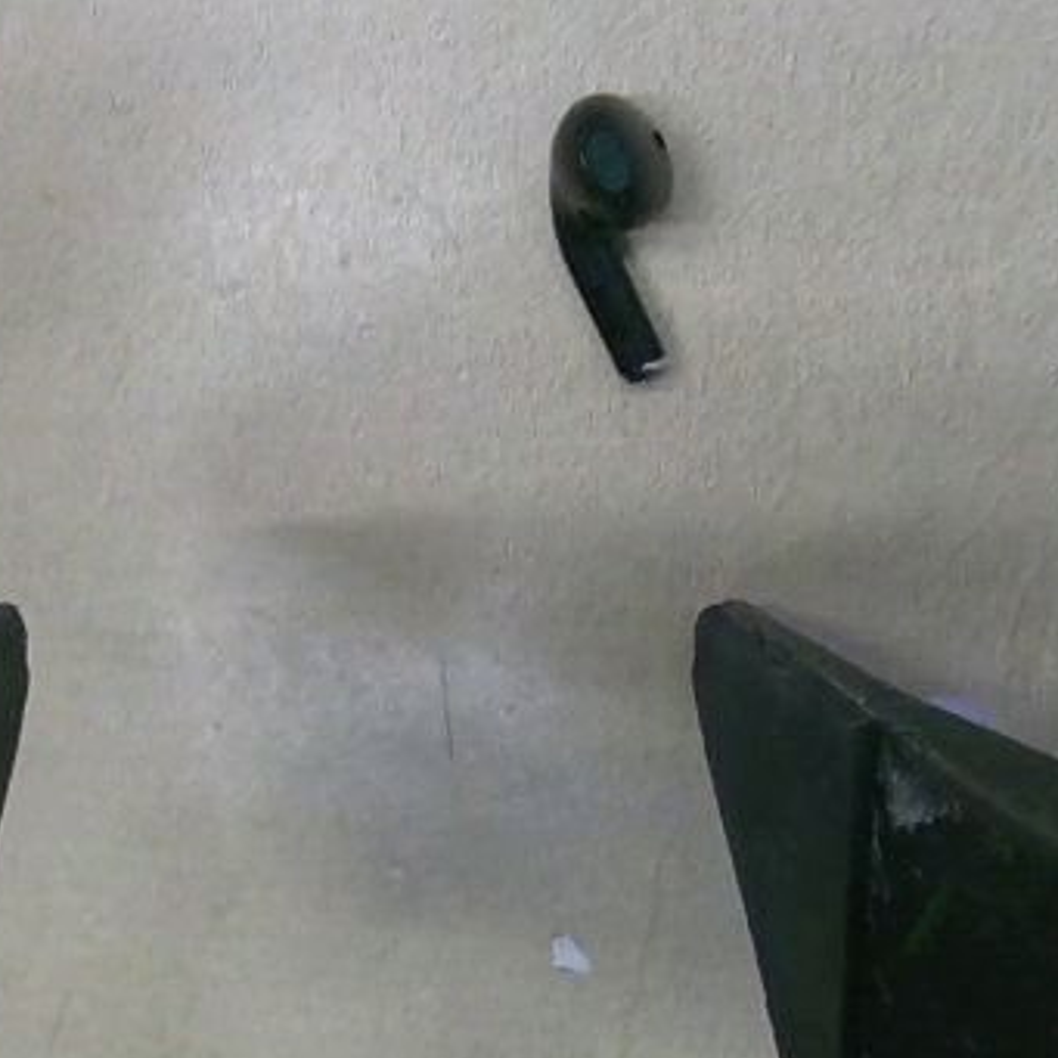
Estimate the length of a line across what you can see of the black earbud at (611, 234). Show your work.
Actual size ≈ 3.0 cm
Endpoints: (611, 97), (611, 361)
Apparent size = 361 − 97 = 264 px
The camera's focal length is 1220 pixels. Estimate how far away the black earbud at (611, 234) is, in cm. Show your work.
Distance from the camera = focal length × actual size / apparent size = 1220 × 3.0 / 264 = 13.9 cm
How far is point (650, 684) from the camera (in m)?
0.158
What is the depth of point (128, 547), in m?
0.182
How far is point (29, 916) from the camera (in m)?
0.208
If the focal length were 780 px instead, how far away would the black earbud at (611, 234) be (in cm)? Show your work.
Distance from the camera = focal length × actual size / apparent size = 780 × 3.0 / 264 = 8.9 cm
